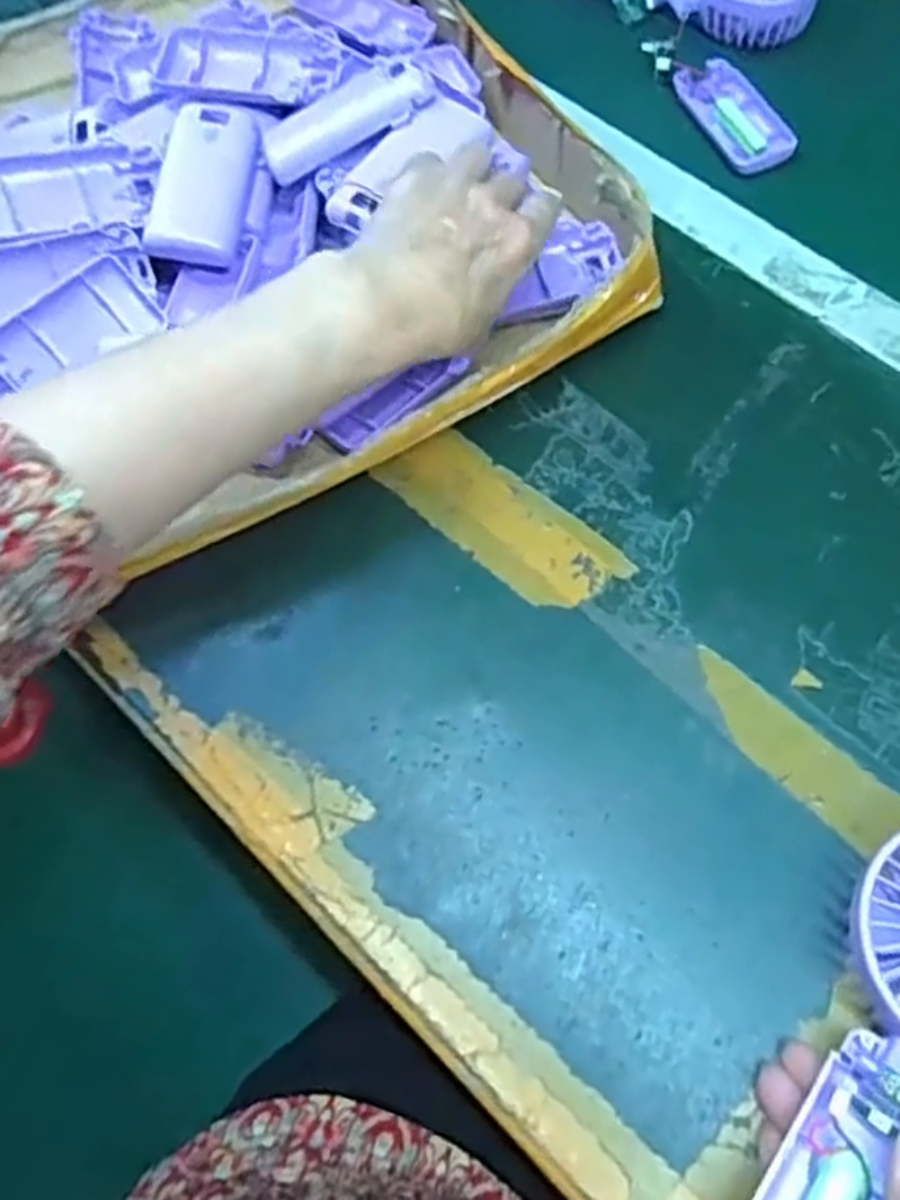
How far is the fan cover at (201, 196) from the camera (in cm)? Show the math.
Opposite edges: (224, 104), (184, 264)
True size ≈ 8.4 cm
Size in pixels = √((224 - 184)² + (264 - 104)²) = 165 px
Focal length ≈ 940 px
Depth = focal length × true size / size in pixels = 940 × 8.4 / 165 = 47.9 cm
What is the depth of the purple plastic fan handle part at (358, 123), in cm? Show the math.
Opposite edges: (267, 170), (429, 76)
True size ≈ 9.6 cm
Size in pixels = √((429 - 267)² + (170 - 76)²) = 187 px
Depth = focal length × true size / size in pixels = 940 × 9.6 / 187 = 48.3 cm
